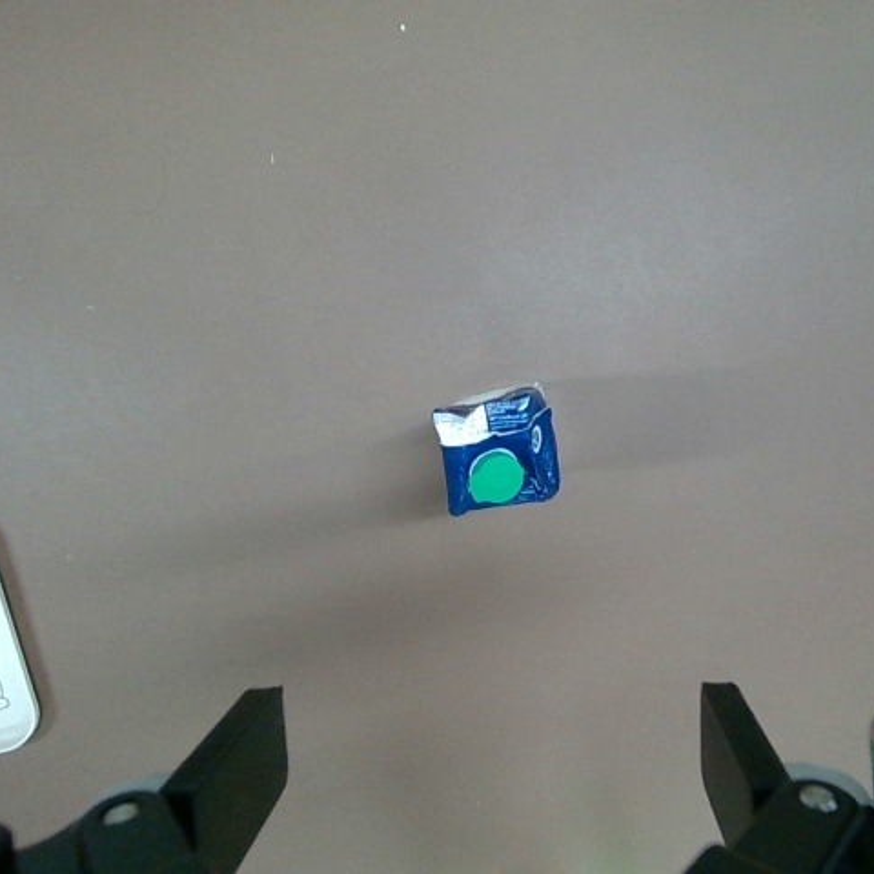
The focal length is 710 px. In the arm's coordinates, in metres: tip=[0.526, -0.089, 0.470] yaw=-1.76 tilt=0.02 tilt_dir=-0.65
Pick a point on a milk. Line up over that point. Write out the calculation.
Milk: pixel (497, 459)
Spot straight below the gripper: (513, 494)
Error right in the picture ~ -0.009 m
Error up in the picture ~ 0.022 m
Picture right, in the arm's axes = (cos(yaw), sin(yaw)) = (cos(-1.76), sin(-1.76)) = (-0.188, -0.982)
Picture up, in the arm's axes = (-sin(yaw), cos(yaw)) = (0.982, -0.188)
Move = error right * picture right + error up * picture up = -0.009 * (-0.188, -0.982) + 0.022 * (0.982, -0.188) = (0.023, 0.005) m
Goal = tip + move = (0.526, -0.089) + (0.023, 0.005) = (0.549, -0.084) m
Distance to move = sqrt(0.023**2 + 0.005**2) = 0.024 m
Already lined up (within 0.02 m)? 0.024 >= 0.02, so no
